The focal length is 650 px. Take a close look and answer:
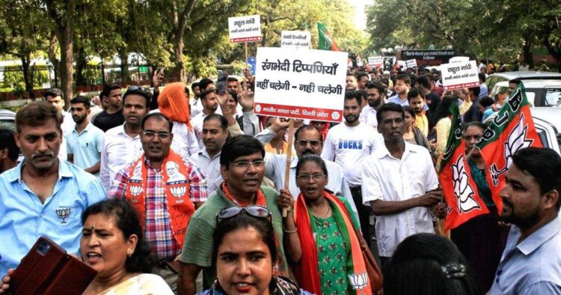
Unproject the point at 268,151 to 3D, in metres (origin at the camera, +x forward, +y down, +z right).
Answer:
(6.27, 0.04, -0.12)

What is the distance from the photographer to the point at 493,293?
3.29 m

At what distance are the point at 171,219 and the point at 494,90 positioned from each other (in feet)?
31.1

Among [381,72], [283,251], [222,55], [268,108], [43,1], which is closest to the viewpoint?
[283,251]

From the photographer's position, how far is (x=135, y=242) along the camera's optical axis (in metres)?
3.25

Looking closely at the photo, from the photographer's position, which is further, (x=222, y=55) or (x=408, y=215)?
(x=222, y=55)

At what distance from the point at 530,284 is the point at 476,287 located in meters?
0.83

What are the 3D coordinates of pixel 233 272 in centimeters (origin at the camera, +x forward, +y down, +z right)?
(265, 51, -19)

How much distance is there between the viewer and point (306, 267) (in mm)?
4109

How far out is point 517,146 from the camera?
4.52 meters

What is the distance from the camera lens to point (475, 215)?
4.91 meters

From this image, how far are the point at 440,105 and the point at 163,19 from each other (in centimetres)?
2015

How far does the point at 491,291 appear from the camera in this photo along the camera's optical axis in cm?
341

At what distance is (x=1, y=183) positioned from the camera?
3.72m

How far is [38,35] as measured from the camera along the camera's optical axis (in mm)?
25500

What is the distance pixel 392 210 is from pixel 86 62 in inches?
1011

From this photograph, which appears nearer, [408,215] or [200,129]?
[408,215]

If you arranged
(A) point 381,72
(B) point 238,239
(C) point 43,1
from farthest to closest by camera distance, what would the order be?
(A) point 381,72, (C) point 43,1, (B) point 238,239

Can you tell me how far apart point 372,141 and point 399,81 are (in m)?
4.56

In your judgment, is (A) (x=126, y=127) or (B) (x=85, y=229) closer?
(B) (x=85, y=229)

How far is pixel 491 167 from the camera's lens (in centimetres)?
477

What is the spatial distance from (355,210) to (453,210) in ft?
3.11

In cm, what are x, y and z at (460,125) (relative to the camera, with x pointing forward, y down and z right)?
(521, -18, 145)
